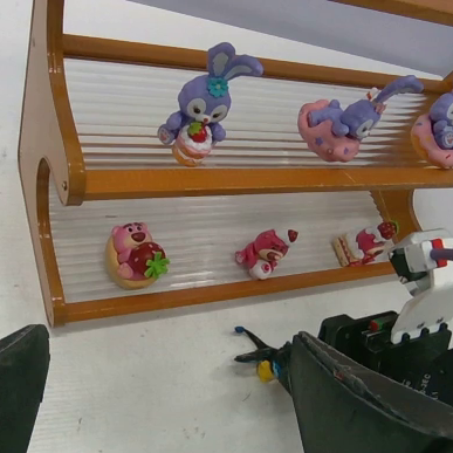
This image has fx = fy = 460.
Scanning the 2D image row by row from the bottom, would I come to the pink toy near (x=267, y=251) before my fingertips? no
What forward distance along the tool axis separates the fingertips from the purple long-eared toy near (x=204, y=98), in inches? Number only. 8.1
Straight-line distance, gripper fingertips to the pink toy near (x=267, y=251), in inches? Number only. 13.8
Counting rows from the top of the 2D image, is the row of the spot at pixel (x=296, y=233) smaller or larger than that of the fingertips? smaller
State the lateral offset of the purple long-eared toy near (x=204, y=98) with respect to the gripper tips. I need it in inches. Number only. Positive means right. 0.6
